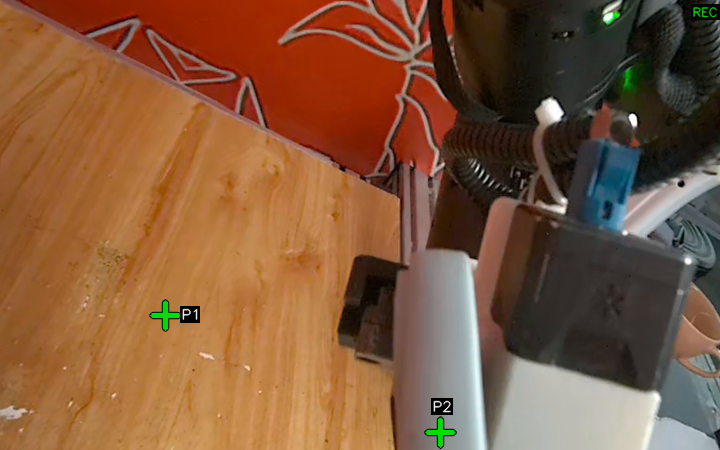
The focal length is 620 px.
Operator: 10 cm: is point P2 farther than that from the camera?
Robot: no
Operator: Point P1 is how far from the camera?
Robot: 52.1 cm
